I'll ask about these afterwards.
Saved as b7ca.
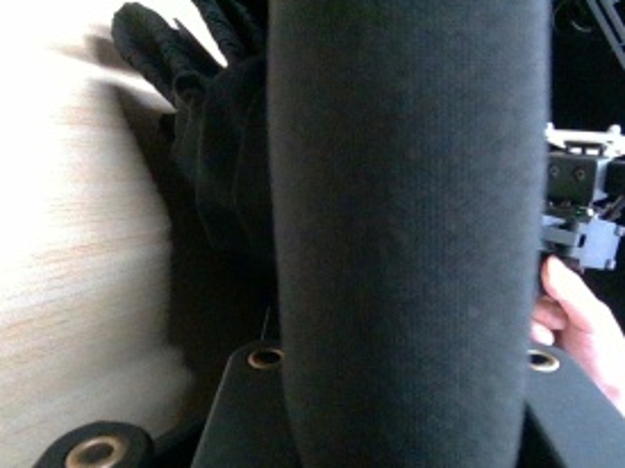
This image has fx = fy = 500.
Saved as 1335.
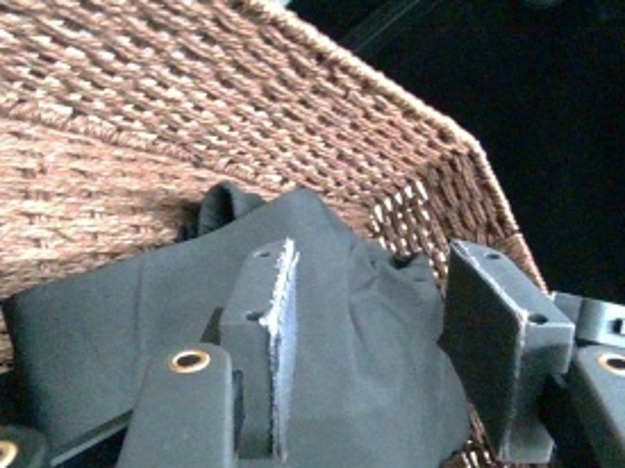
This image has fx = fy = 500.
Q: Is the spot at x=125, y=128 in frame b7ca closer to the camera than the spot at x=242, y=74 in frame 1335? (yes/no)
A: Yes.
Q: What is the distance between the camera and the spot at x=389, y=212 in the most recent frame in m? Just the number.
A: 0.439
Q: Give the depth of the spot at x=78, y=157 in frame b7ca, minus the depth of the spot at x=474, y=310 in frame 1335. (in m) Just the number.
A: 0.053
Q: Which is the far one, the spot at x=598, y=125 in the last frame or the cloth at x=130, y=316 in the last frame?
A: spot at x=598, y=125 in the last frame
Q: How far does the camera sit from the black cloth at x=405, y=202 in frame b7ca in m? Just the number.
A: 0.039
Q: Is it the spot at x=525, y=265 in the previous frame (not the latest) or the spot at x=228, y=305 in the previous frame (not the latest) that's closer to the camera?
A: spot at x=525, y=265 in the previous frame (not the latest)
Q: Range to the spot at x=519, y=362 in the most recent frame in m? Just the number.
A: 0.073
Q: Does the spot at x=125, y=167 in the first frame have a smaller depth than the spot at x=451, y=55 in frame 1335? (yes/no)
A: Yes.
